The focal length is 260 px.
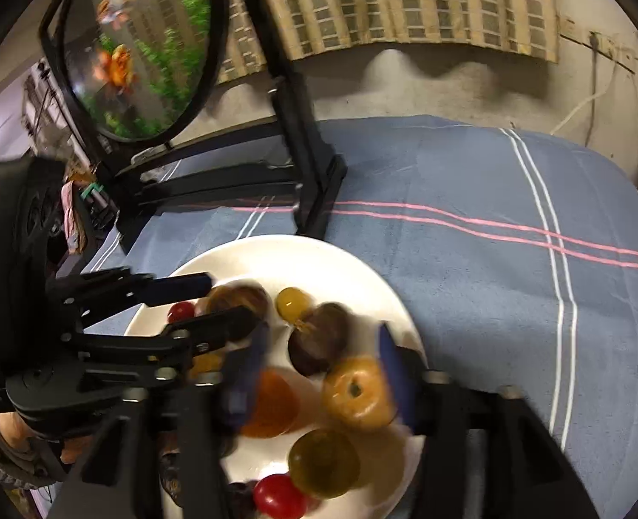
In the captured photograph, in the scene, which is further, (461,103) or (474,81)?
(461,103)

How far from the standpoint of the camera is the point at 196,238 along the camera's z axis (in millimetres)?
296

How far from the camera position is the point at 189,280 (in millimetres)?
164

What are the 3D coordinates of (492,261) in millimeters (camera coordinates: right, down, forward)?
(130, 2, 164)

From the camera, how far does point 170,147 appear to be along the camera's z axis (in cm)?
25.5

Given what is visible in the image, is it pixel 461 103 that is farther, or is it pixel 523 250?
pixel 461 103

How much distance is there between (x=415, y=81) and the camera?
62.4cm

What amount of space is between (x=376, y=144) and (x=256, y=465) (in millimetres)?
351

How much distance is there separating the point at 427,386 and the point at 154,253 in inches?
14.08

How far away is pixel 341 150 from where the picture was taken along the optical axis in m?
0.32

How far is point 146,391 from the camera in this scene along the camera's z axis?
0.215ft

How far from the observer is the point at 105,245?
386 millimetres

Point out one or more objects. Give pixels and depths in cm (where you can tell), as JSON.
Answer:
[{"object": "greenish fruit", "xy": [322, 463], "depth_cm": 9.6}, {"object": "dark fruit", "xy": [238, 300]}, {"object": "red tomato", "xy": [280, 497]}]

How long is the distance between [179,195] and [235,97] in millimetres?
796

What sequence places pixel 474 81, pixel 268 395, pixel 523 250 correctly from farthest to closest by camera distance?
pixel 474 81, pixel 523 250, pixel 268 395

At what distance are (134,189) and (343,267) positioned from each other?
1.293ft

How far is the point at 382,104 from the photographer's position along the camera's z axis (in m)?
0.73

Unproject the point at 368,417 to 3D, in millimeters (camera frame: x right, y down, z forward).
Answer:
(25, 80, 113)
